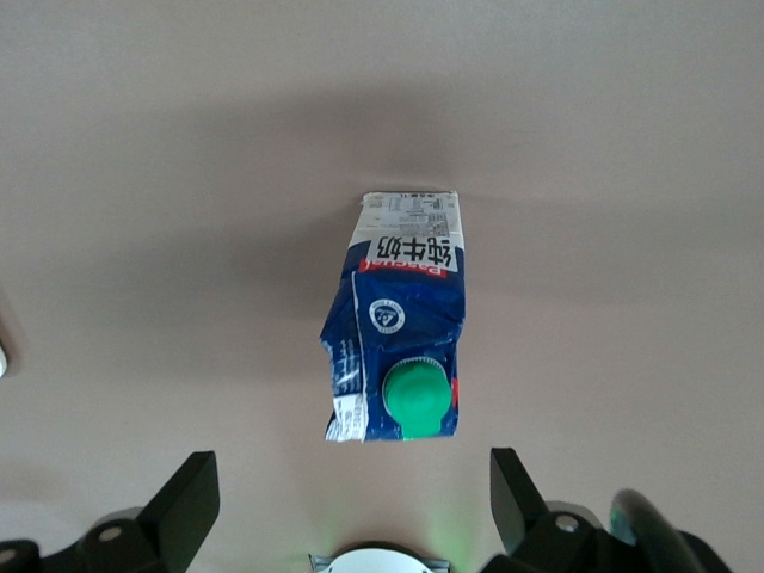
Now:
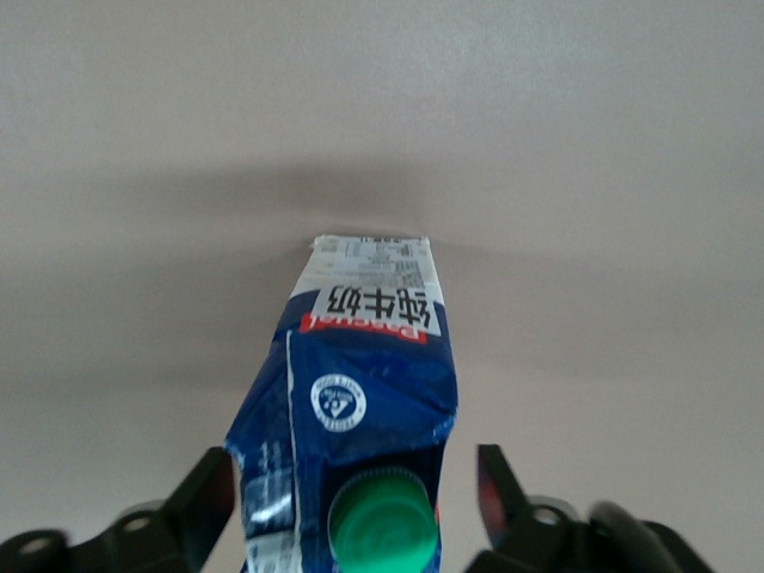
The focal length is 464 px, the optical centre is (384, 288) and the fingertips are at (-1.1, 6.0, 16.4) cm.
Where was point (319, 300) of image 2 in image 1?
[371, 248]
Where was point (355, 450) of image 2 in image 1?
[398, 344]
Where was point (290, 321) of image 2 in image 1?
[351, 265]
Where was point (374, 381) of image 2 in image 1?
[409, 302]
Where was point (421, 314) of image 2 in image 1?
[445, 257]
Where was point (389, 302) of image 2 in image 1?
[421, 248]
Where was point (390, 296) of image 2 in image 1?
[422, 244]
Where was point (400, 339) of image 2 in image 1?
[428, 275]
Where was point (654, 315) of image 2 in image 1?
[654, 249]
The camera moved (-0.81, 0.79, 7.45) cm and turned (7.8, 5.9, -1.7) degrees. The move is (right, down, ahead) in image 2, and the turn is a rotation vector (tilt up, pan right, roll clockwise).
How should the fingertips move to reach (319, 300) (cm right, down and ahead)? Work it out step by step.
In image 1: (371, 248)
Lens distortion: small
With the camera's turn undone = (371, 248) rotated by (-7.8, -5.9, 1.7) degrees = (323, 310)
Shift in y = 310 - 300 = 10 px
Pixels from centre = 310 - 288 = 22 px
Depth = (focal length * move down - pixels from centre * move ahead) / shift = (464 * 0.79 - 22 * 7.45) / 10 = (366.56 - 163.9) / 10 = 202.66 / 10 = 20.3 cm
Right of the camera = (x - centre x) * depth / focal length = (319 - 384) * 20.3 / 464 = -2.8 cm
Down from the camera = (y - centre y) * depth / focal length = (300 - 288) * 20.3 / 464 = 0.5 cm
Offset = (right, down, depth) - fingertips = (-2.8, 0.5, 20.3) - (-1.1, 6.0, 16.4) = (-1.7, -5.5, 3.9) cm
Between the fingers? no
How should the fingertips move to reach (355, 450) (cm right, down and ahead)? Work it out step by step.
In image 1: (398, 344)
Lens distortion: small
With the camera's turn undone = (398, 344) rotated by (-7.8, -5.9, 1.7) degrees = (347, 410)
Shift in y = 410 - 450 = -40 px
Pixels from centre = 410 - 288 = 122 px
Depth = (focal length * move down - pixels from centre * move ahead) / shift = (464 * 0.79 - 122 * 7.45) / (-40) = (366.56 - 908.9) / (-40) = -542.34 / (-40) = 13.6 cm
Right of the camera = (x - centre x) * depth / focal length = (355 - 384) * 13.6 / 464 = -0.8 cm
Down from the camera = (y - centre y) * depth / focal length = (450 - 288) * 13.6 / 464 = 4.7 cm
Offset = (right, down, depth) - fingertips = (-0.8, 4.7, 13.6) - (-1.1, 6.0, 16.4) = (0.3, -1.3, -2.8) cm
Between the fingers? maybe
